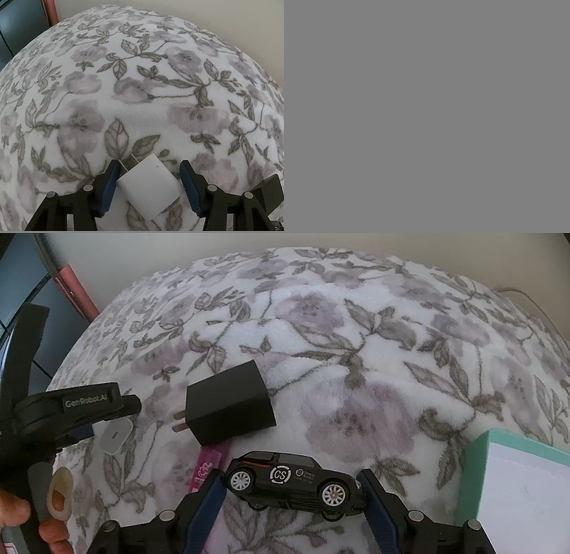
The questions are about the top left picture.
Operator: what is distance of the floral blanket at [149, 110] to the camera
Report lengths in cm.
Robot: The depth of the floral blanket at [149, 110] is 13.0 cm.
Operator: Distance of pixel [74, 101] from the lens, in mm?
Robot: From the viewpoint of this photo, pixel [74, 101] is 142 mm away.
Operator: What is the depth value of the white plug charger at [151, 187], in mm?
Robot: From the lens, the white plug charger at [151, 187] is about 88 mm away.
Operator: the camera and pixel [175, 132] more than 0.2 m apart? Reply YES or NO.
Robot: NO
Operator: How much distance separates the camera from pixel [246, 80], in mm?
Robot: Pixel [246, 80] sits 181 mm from the camera.
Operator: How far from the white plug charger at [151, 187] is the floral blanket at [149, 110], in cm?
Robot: The estimated distance from the white plug charger at [151, 187] to the floral blanket at [149, 110] is 7.2 cm.
